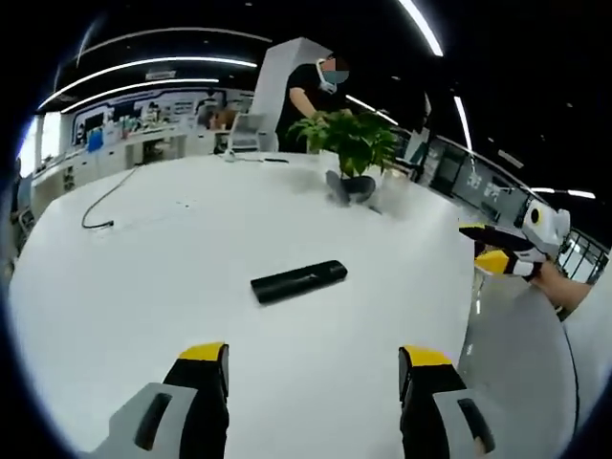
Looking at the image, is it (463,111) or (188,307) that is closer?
(188,307)

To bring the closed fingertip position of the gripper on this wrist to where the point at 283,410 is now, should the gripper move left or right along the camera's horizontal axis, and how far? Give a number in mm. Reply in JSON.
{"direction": "left", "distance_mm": 30}

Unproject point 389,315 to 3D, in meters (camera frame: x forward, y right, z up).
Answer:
(0.283, 0.111, -0.104)

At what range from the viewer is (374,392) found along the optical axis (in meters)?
0.179

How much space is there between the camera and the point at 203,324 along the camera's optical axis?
0.203m

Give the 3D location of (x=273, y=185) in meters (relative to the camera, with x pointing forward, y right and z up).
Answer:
(0.619, -0.138, 0.200)

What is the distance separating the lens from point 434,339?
251 millimetres

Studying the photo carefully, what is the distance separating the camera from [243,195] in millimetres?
512

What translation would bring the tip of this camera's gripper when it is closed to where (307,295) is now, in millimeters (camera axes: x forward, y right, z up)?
(159, -11, -19)

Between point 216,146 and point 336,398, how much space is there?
2.726 metres

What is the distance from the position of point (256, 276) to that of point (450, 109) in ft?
16.470

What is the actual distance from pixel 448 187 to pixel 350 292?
6.095 m

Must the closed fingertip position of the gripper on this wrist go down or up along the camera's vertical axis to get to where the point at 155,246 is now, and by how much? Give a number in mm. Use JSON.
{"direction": "up", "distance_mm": 52}

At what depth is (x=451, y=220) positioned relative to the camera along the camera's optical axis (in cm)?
84.5

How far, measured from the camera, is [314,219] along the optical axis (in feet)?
1.575

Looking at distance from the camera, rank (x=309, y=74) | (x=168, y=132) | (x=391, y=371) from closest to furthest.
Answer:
1. (x=391, y=371)
2. (x=309, y=74)
3. (x=168, y=132)

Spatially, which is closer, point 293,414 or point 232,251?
point 293,414

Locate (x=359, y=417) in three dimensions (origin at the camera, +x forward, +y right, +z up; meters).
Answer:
(0.152, 0.044, -0.177)

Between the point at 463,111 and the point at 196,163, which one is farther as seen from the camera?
the point at 463,111

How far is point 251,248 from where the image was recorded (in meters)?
0.341

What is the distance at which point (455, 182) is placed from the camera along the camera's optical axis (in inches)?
179.26

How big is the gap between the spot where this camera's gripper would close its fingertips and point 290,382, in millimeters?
107

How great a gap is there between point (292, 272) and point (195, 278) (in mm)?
147

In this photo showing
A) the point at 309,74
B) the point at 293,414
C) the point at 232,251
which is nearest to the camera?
the point at 293,414

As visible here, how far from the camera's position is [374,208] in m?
0.640

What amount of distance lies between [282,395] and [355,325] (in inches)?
5.31

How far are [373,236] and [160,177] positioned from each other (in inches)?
28.81
